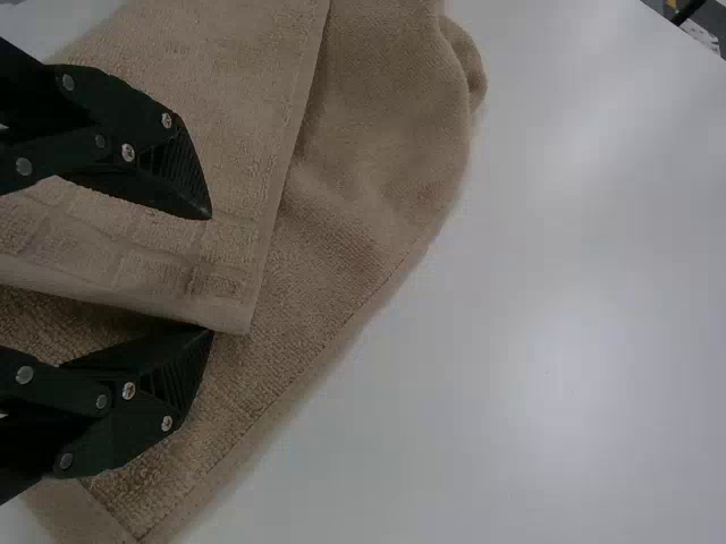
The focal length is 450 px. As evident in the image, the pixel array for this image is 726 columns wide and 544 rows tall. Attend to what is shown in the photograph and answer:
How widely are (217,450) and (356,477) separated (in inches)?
2.36

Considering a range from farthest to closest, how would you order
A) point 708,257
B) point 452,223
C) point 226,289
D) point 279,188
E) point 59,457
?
point 708,257
point 452,223
point 279,188
point 226,289
point 59,457

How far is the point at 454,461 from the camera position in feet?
0.696

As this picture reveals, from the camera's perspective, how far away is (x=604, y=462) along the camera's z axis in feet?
0.794

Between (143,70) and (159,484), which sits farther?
(143,70)

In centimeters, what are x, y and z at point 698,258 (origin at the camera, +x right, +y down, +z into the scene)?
(27.6, -0.9, 37.1)

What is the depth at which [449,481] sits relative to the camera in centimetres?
20.7

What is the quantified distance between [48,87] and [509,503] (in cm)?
23.8

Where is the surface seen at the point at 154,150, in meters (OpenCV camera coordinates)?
(-0.067, -0.038, 0.140)

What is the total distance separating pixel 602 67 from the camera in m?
0.481

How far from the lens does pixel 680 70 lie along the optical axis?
1.833ft

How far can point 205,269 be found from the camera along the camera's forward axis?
0.658ft

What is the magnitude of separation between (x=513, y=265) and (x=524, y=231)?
0.034 meters

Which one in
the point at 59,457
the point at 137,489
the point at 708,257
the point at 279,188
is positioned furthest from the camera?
the point at 708,257

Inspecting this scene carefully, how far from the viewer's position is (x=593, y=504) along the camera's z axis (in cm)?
22.8

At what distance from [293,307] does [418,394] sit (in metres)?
0.075

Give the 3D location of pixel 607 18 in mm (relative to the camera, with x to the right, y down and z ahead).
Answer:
(299, -315, 553)

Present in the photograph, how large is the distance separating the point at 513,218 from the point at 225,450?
233mm

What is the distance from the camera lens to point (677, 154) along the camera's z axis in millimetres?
448

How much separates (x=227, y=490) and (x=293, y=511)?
0.090 ft

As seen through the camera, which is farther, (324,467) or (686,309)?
(686,309)

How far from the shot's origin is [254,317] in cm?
21.1

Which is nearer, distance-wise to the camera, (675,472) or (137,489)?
(137,489)
